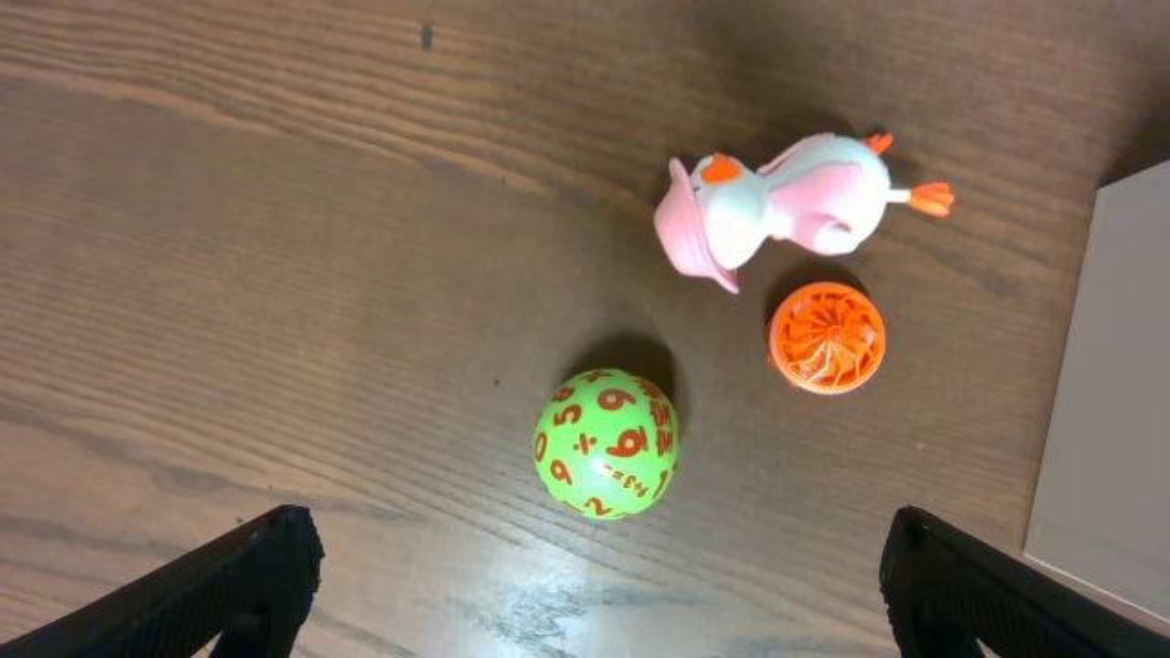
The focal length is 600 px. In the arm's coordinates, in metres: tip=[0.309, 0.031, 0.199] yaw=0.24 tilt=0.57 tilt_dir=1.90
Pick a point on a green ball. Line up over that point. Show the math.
Green ball: pixel (607, 441)
Going straight down, the gripper lands at: (608, 454)
Error right in the picture: about 0.000 m
Error up in the picture: about 0.005 m
Picture right, in the arm's axes = (cos(yaw), sin(yaw)) = (cos(0.24), sin(0.24)) = (0.971, 0.238)
Picture up, in the arm's axes = (-sin(yaw), cos(yaw)) = (-0.238, 0.971)
Move = error right * picture right + error up * picture up = 0.000 * (0.971, 0.238) + 0.005 * (-0.238, 0.971) = (-0.001, 0.005) m
Goal = tip + move = (0.309, 0.031) + (-0.001, 0.005) = (0.308, 0.036) m
Distance to move = sqrt((-0.001)^2 + 0.005^2) = 0.005 m
Lined up before the move (within 0.02 m)? 0.005 < 0.02, so yes
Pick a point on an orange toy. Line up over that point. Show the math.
Orange toy: pixel (827, 331)
Going straight down, the gripper lands at: (608, 454)
Error right in the picture: about 0.100 m
Error up in the picture: about 0.053 m
Picture right, in the arm's axes = (cos(yaw), sin(yaw)) = (cos(0.24), sin(0.24)) = (0.971, 0.238)
Picture up, in the arm's axes = (-sin(yaw), cos(yaw)) = (-0.238, 0.971)
Move = error right * picture right + error up * picture up = 0.100 * (0.971, 0.238) + 0.053 * (-0.238, 0.971) = (0.084, 0.075) m
Goal = tip + move = (0.309, 0.031) + (0.084, 0.075) = (0.393, 0.106) m
Distance to move = sqrt(0.084^2 + 0.075^2) = 0.113 m
Lined up before the move (within 0.02 m)? 0.113 >= 0.02, so no
